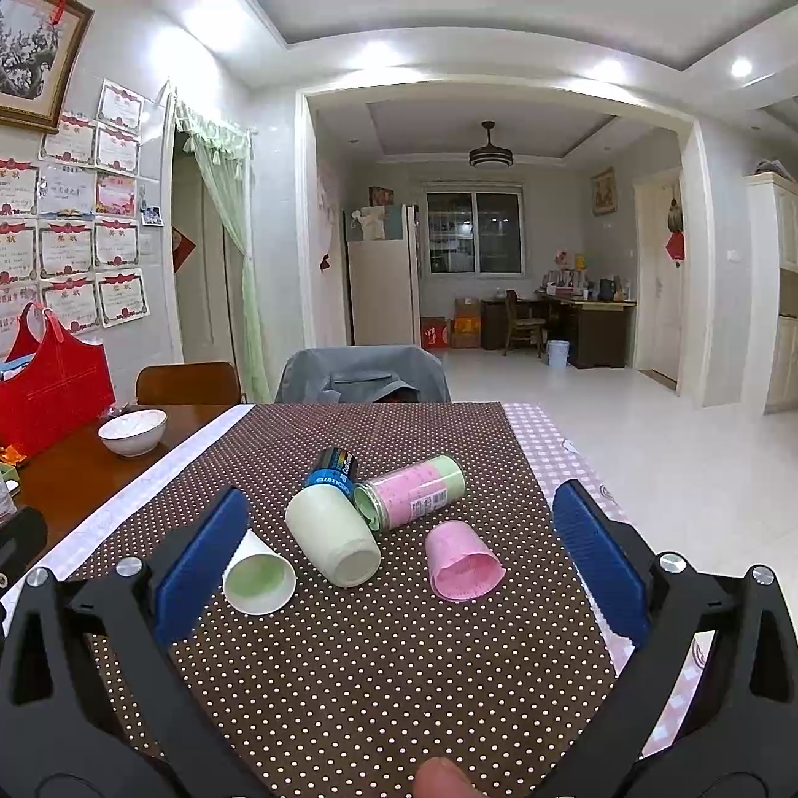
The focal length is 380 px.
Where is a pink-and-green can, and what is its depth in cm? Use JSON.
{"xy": [414, 491], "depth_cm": 43.4}
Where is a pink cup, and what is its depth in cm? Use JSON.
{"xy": [463, 562], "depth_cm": 32.5}
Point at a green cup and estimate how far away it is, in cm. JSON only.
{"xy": [332, 534], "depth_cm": 34.4}
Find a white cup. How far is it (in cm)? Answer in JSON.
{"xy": [258, 576], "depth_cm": 33.1}
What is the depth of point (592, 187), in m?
4.114
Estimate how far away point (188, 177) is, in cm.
197.6
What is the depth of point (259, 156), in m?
2.186
